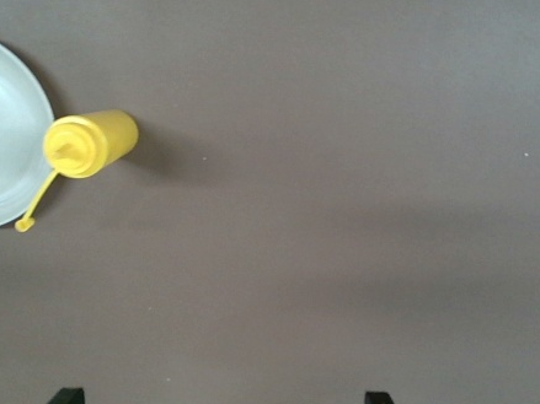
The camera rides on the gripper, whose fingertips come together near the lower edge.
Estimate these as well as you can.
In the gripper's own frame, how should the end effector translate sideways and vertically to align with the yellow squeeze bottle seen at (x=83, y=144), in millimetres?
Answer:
The gripper should go 116 millimetres left and 100 millimetres up.
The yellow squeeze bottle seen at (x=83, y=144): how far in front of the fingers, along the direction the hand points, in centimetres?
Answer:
About 19.6 centimetres along the axis.
